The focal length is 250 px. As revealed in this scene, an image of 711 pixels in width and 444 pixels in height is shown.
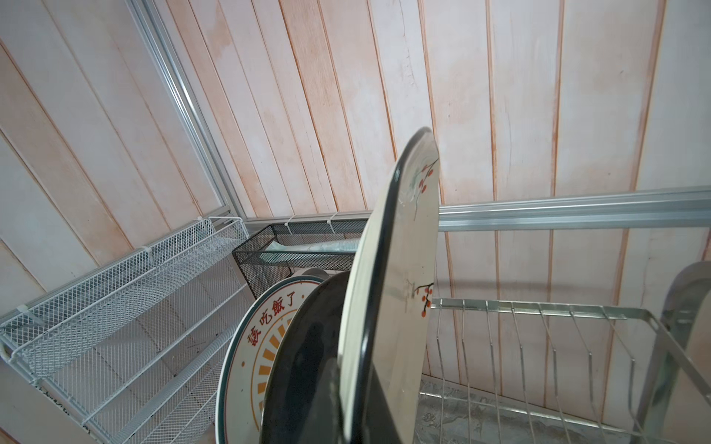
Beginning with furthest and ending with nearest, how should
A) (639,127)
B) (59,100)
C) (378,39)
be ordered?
1. (59,100)
2. (378,39)
3. (639,127)

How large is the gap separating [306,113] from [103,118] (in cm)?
36.1

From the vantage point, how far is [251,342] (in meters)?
0.20

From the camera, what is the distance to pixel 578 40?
0.879 ft

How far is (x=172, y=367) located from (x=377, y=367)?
0.60 metres

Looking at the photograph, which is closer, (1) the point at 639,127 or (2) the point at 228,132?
(1) the point at 639,127

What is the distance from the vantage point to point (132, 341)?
0.47m

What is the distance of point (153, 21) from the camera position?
1.606 feet

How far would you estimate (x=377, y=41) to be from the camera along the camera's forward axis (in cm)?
35.6

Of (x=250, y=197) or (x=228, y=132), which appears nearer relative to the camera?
(x=228, y=132)

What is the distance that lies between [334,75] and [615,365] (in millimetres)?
611

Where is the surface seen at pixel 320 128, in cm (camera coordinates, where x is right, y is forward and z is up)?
(-5.0, 45.4, 17.2)

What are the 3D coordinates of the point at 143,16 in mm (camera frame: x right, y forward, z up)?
(-392, 479, 382)

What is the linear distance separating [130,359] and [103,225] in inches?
9.33

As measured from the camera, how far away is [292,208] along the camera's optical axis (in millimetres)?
570

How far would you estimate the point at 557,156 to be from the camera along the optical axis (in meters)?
0.32

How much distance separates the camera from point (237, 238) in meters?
0.50
